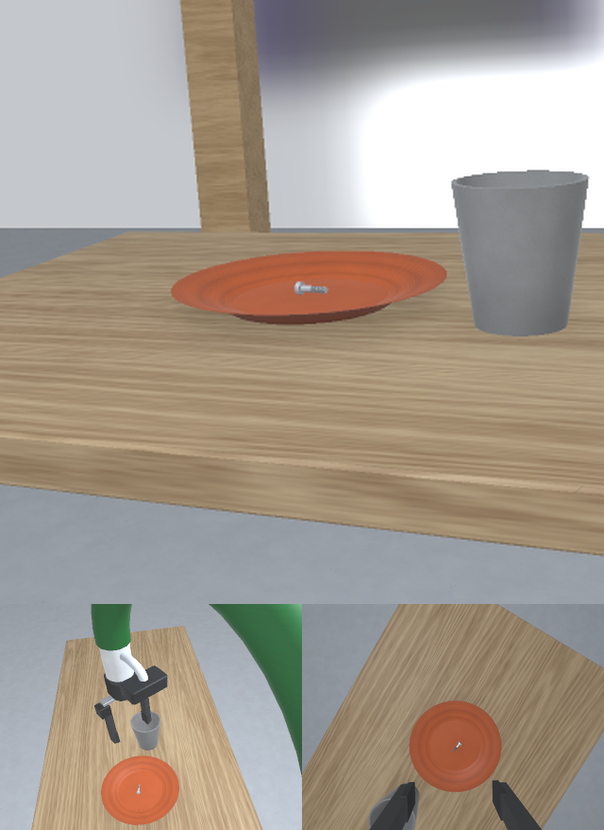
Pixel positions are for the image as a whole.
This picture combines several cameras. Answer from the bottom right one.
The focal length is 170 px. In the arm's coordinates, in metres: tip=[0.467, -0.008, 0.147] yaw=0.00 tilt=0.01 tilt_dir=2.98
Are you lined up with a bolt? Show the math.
Bolt: at (457, 746)
Where the gripper would land: (453, 742)
Gap right in the image: about 0.008 m
Gap up in the image: about -0.006 m
Image right, in the arm's axes = (cos(yaw), sin(yaw)) = (cos(0.00), sin(0.00)) = (1.000, 0.000)
Image up, in the arm's axes = (-sin(yaw), cos(yaw)) = (0.000, 1.000)
Move = gap right * image right + gap up * image up = 0.008 * (1.000, 0.000) + (-0.006) * (0.000, 1.000) = (0.008, -0.006) m
New position = tip + move = (0.467, -0.008) + (0.008, -0.006) = (0.475, -0.014) m
Distance to move = sqrt(0.008^2 + (-0.006)^2) = 0.010 m
Lined up (within 0.02 m)? 0.010 < 0.02, so yes
